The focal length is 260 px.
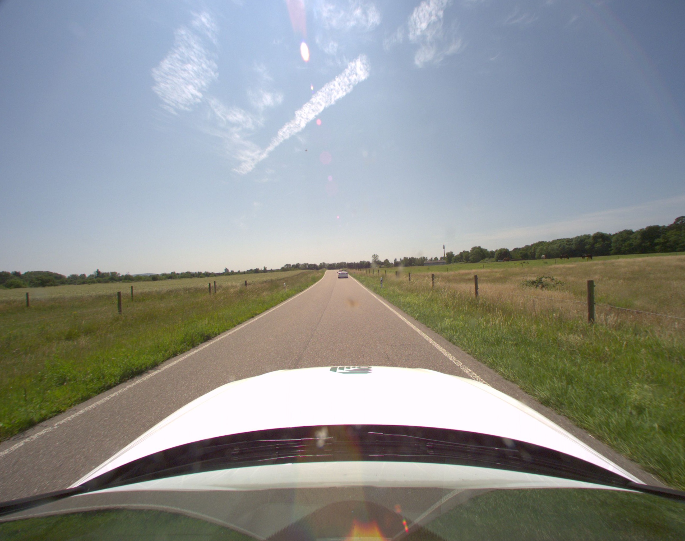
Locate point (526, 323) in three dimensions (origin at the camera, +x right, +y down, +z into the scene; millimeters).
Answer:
(4179, 1264, 5984)

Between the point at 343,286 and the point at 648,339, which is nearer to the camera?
the point at 648,339

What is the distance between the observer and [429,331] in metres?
6.38

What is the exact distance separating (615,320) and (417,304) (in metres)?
5.56

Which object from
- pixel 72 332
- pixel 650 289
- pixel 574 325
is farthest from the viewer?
pixel 650 289

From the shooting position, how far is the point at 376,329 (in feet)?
21.8

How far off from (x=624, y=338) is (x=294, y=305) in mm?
11229

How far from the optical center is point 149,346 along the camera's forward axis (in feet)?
18.4

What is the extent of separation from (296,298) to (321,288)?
28.0ft

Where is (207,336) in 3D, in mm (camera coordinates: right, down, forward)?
(-3731, 1775, 6836)

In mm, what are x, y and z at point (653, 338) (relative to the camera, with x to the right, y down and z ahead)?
(5476, 1231, 4580)

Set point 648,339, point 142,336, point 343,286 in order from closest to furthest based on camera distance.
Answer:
point 648,339 → point 142,336 → point 343,286

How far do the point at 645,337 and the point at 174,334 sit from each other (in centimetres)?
1062

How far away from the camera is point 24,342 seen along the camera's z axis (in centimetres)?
776

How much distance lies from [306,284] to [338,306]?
16.8 meters

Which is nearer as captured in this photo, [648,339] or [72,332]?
[648,339]

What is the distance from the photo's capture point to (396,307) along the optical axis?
10453 millimetres

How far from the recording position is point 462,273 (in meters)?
32.8

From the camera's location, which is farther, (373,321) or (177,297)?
(177,297)

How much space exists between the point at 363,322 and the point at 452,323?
8.27ft

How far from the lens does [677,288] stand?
41.9 feet

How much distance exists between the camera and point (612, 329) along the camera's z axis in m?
5.44

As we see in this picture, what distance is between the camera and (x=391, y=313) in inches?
350
